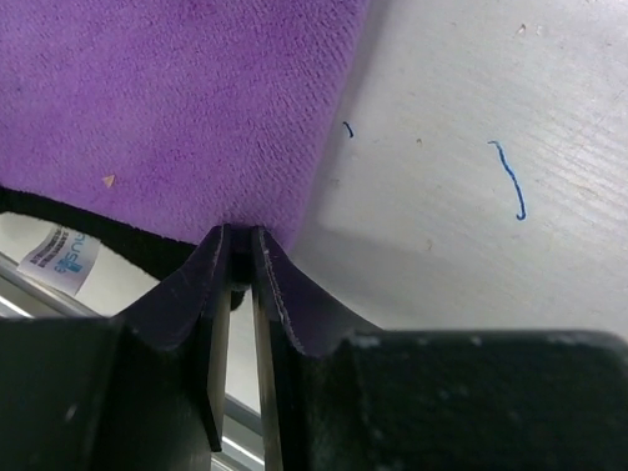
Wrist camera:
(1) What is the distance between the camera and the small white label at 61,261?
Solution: 16.5 cm.
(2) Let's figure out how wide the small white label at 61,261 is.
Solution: 1.9 cm.
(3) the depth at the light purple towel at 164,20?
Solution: 13.7 cm.
